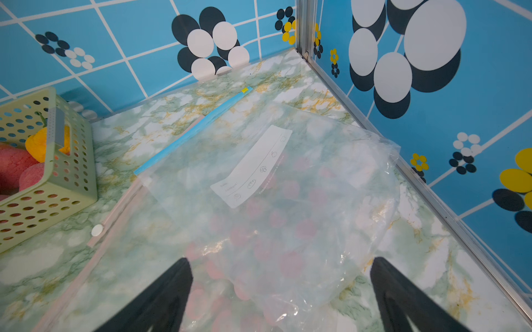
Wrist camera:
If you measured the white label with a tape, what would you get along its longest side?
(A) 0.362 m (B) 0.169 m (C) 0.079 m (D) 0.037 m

(B)

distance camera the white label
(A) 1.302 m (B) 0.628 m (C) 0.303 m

(C)

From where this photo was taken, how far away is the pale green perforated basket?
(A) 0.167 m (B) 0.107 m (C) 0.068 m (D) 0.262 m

(D)

